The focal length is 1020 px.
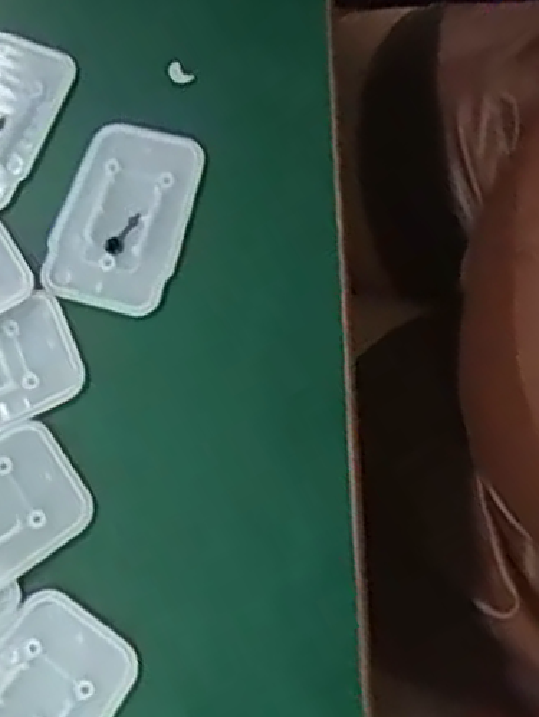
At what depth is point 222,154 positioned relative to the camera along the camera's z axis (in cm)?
36.5

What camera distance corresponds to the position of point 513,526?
44.2cm

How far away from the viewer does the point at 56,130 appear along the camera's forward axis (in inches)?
14.58

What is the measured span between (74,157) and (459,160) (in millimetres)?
207

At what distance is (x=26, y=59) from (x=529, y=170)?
0.200 meters

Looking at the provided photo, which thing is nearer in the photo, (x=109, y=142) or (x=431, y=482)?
(x=109, y=142)

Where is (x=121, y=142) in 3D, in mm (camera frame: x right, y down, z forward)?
(-54, -79, 367)

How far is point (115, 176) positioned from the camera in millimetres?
362

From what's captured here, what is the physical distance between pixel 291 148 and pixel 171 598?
0.539ft

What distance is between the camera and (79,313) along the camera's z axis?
35.1 centimetres

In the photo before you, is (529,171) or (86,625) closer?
(86,625)

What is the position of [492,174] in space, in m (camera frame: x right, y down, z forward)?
(0.105, -0.087, 0.481)

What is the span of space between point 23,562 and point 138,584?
0.121 ft

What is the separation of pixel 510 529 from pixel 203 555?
0.166 meters

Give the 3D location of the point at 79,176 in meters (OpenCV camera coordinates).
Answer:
(-0.068, -0.066, 0.361)

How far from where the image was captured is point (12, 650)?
0.315m

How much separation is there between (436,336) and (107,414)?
0.215m

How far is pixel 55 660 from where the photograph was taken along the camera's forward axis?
315 millimetres

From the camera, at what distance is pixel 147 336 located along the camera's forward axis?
1.145ft

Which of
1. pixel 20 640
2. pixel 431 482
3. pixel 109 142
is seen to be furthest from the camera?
pixel 431 482

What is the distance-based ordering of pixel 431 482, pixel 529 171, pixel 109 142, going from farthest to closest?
pixel 431 482 > pixel 529 171 > pixel 109 142

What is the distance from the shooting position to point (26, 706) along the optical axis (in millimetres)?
311

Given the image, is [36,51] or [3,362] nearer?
[3,362]
